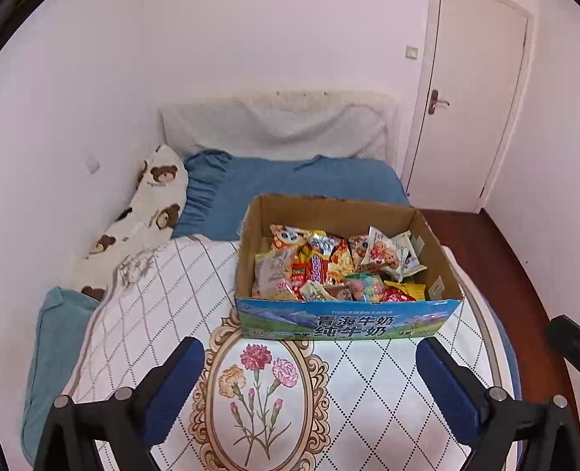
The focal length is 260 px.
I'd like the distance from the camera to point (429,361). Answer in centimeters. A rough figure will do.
8 cm.

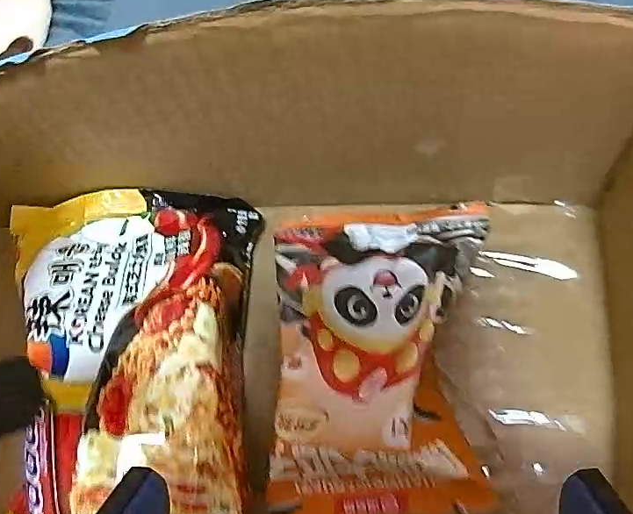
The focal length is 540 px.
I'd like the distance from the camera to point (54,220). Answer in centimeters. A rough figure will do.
19 cm.

